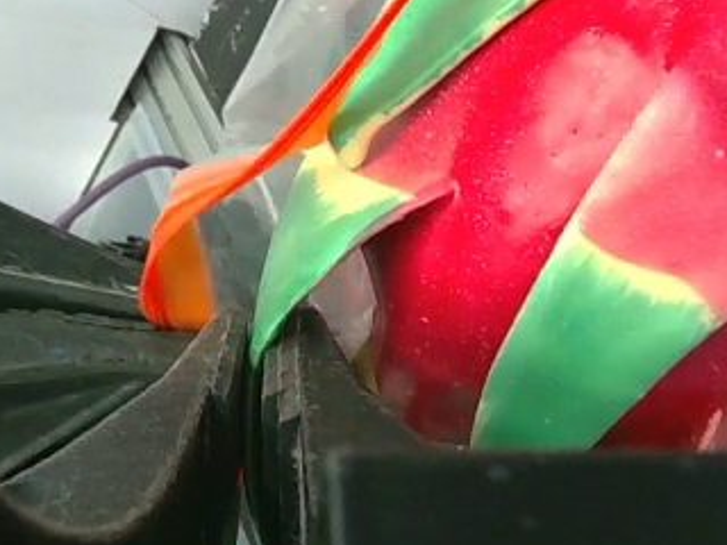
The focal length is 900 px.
Is the spot at 48,264 nearer to the point the photo was taken from than the spot at 646,30? Write 1 for yes and 0 for no.
0
Which is nearer to us in this shot, the spot at 67,468 or the spot at 335,257?
spot at 67,468
Based on this photo, what's the distance between the spot at 594,362 and the spot at 335,257, in mm?
35
distance the spot at 646,30 and the spot at 371,289
Measure in mm.
50
Does the gap between the lens and the spot at 71,314 exceed 100 mm? Write 1 for yes and 0 for no.
1
Estimate depth: the spot at 371,289. Measure in mm.
129
How far is it from the spot at 67,468 over to the spot at 48,264, in mm?
91
